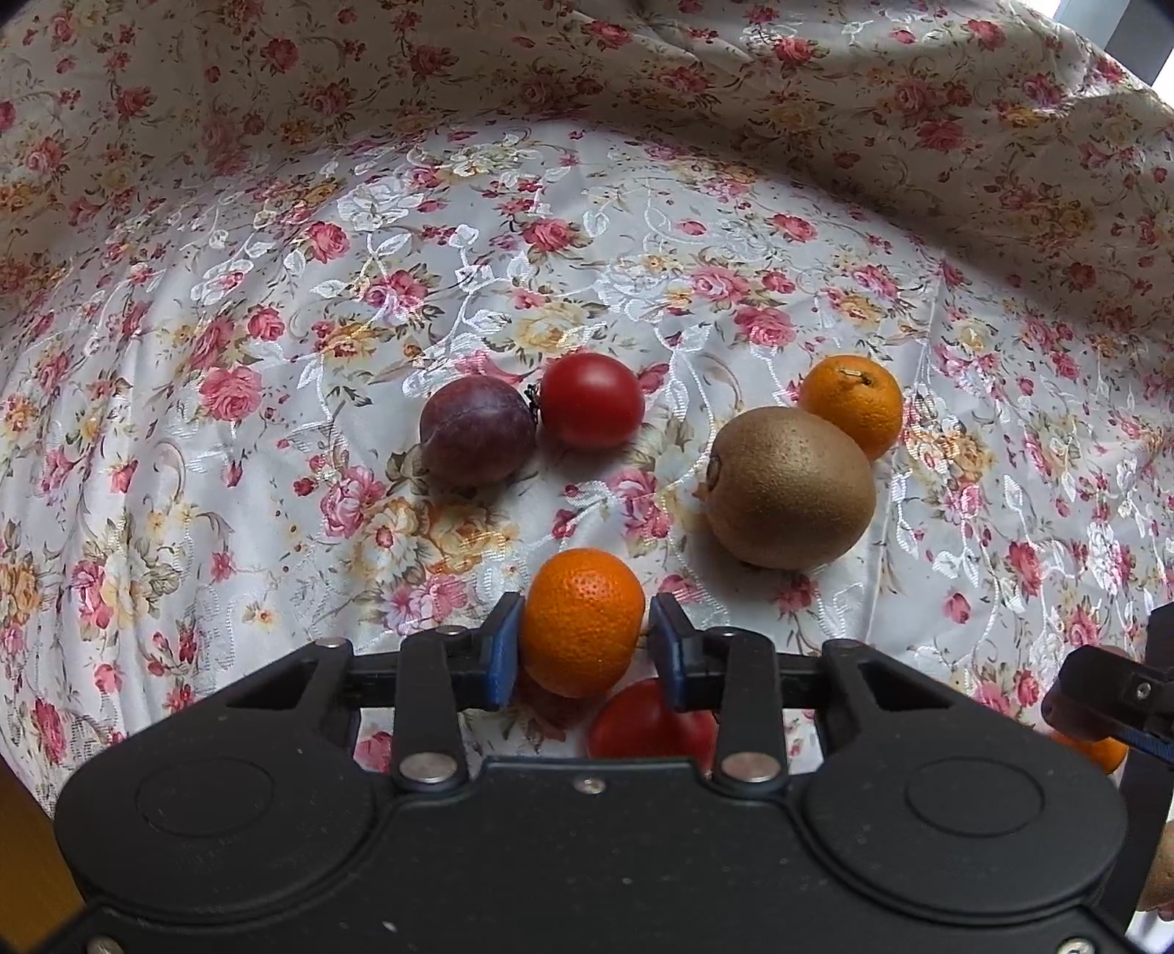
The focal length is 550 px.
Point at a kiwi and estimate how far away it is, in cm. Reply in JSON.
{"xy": [792, 489], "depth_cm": 14.6}
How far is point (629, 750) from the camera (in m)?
0.12
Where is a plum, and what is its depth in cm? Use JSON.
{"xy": [477, 430], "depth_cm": 15.7}
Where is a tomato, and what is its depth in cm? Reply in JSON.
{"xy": [649, 723], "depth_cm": 12.6}
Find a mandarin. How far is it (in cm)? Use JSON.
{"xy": [582, 621], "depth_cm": 12.3}
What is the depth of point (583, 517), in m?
0.17
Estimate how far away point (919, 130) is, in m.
0.23
